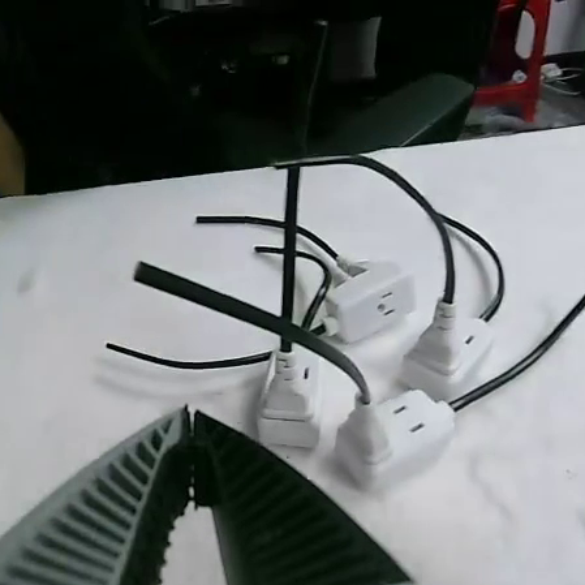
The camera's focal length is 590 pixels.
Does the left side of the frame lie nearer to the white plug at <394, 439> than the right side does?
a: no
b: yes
a
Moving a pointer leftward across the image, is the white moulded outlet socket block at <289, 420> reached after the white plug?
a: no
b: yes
b
